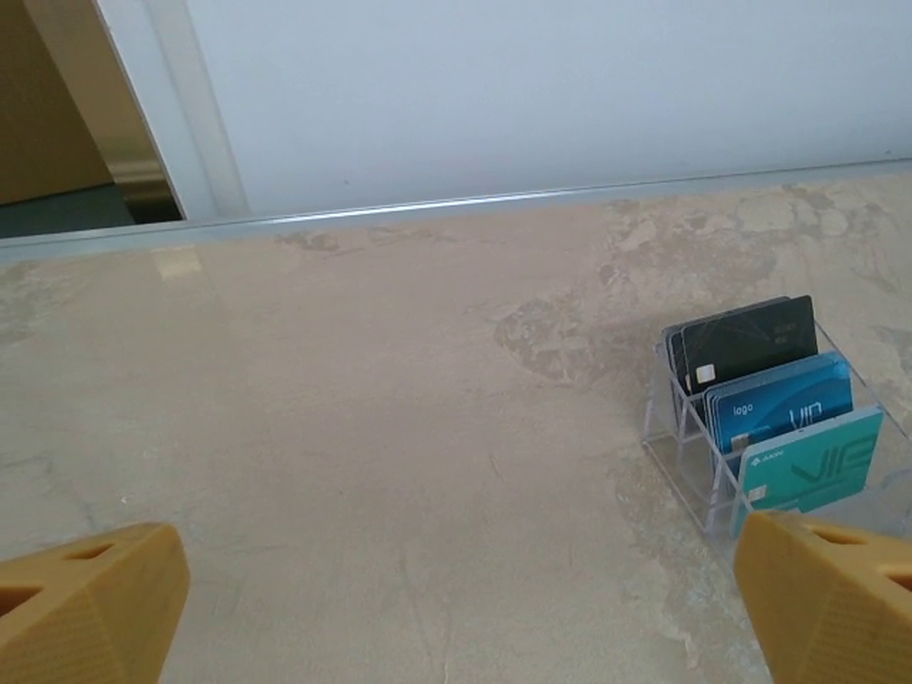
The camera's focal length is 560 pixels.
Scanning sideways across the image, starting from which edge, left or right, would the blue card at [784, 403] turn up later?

Left

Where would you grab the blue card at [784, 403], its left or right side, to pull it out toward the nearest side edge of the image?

Right

